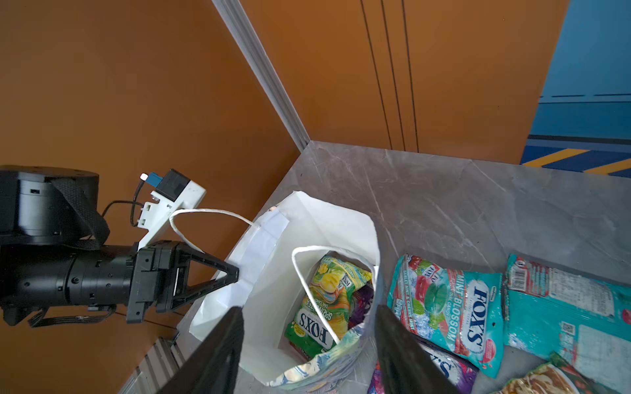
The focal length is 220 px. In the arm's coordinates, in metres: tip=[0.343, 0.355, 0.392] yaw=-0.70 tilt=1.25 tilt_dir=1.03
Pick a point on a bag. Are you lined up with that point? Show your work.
Bag: at (270, 260)
Going straight down, the gripper lands at: (408, 383)
Gap right in the picture ≈ -0.135 m
Gap up in the picture ≈ 0.126 m
Picture right, in the arm's axes = (cos(yaw), sin(yaw)) = (cos(-0.70), sin(-0.70)) = (0.765, -0.644)
Picture up, in the arm's axes = (-sin(yaw), cos(yaw)) = (0.644, 0.765)
Move = gap right × picture right + gap up × picture up = -0.135 × (0.765, -0.644) + 0.126 × (0.644, 0.765) = (-0.022, 0.183) m
New position = tip + move = (0.343, 0.355) + (-0.022, 0.183) = (0.321, 0.538) m
Length of the move = √((-0.022)² + 0.183²) = 0.184 m
Lined up (within 0.02 m)? 0.184 ≥ 0.02, so no
